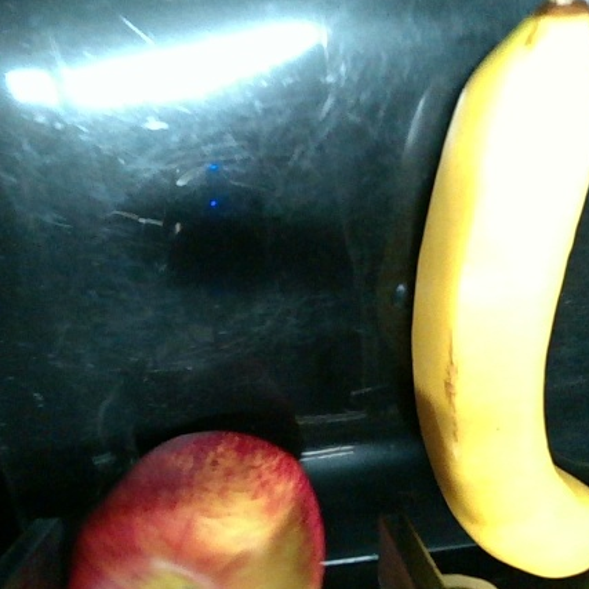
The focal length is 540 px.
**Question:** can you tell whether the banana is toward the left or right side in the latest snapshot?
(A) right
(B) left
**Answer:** A

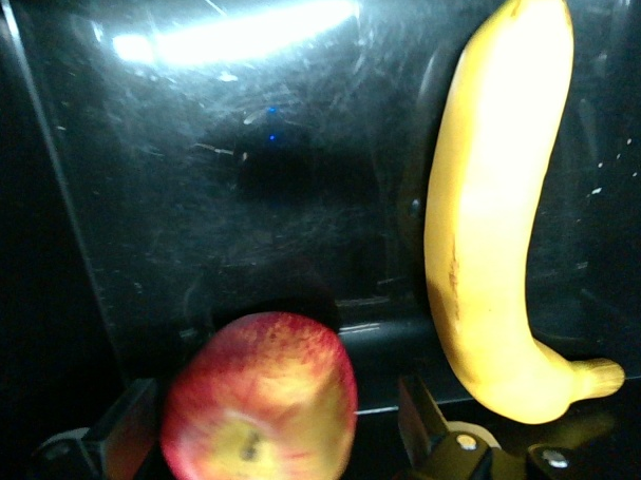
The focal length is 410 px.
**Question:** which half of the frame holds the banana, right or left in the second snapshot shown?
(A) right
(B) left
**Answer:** A

